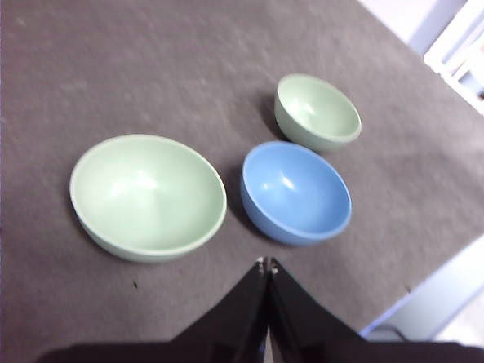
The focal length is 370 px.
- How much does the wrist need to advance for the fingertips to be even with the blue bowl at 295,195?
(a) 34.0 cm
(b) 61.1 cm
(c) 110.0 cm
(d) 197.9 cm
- a
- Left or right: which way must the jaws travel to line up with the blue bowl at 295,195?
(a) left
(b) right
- b
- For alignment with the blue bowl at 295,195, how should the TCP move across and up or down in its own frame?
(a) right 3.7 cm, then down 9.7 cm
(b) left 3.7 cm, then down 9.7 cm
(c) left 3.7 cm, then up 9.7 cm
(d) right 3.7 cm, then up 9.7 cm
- a
